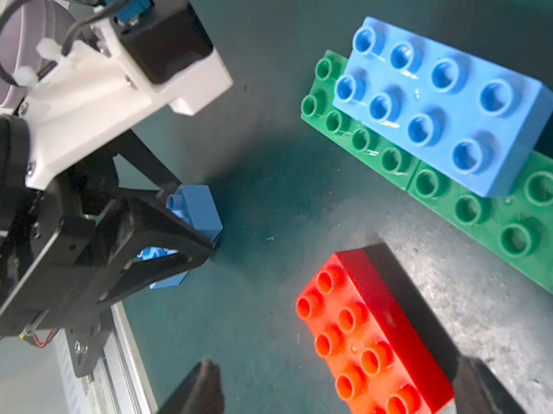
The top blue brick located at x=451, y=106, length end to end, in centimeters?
6.5 centimetres
